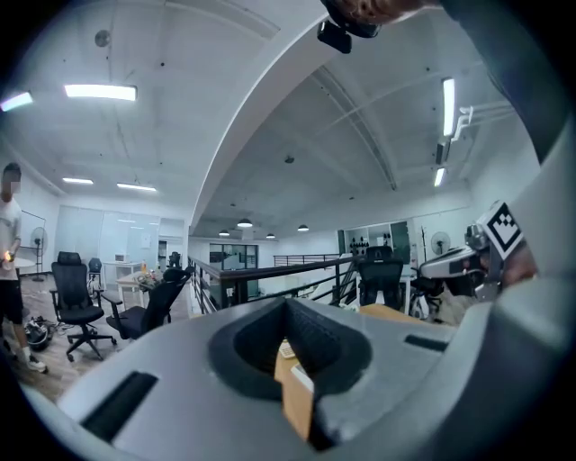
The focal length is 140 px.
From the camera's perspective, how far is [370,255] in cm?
139.4

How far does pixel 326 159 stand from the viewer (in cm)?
335.4

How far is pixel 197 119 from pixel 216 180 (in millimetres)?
1558

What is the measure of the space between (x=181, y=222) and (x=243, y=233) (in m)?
2.734

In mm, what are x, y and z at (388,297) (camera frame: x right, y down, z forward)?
(1127, 752, 1221)

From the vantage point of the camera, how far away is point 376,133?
2151mm

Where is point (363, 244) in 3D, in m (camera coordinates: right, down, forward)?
(3.797, 0.701, 6.283)

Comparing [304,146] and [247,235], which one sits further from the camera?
[247,235]

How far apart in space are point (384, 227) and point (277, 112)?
671.7cm

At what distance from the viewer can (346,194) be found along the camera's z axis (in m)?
5.580

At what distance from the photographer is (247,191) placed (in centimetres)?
472.9

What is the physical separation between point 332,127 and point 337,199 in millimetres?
4085

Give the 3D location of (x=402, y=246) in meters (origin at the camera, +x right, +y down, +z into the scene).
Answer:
(5.431, 0.744, 5.253)

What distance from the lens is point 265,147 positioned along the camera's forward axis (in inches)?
111.13

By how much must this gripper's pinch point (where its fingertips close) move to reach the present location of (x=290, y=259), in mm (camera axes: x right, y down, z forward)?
(127, 1411, 6565)

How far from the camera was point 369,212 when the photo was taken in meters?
5.365

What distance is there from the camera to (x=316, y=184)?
460.1cm

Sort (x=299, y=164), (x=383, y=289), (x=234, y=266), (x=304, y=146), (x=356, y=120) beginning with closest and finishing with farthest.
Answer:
(x=383, y=289) → (x=356, y=120) → (x=304, y=146) → (x=299, y=164) → (x=234, y=266)

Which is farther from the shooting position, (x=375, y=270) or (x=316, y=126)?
(x=316, y=126)

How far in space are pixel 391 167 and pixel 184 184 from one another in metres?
6.642

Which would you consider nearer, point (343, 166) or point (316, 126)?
point (316, 126)

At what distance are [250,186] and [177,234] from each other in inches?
122.34

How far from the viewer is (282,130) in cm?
238.3

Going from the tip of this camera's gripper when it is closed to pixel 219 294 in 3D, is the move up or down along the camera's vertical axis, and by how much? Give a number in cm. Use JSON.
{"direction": "down", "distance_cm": 40.2}

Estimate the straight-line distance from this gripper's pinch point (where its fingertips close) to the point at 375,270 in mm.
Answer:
1603

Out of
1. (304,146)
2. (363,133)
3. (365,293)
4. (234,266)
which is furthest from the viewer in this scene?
(234,266)

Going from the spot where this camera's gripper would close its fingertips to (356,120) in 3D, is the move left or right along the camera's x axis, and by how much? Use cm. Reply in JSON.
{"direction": "right", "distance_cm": 126.2}
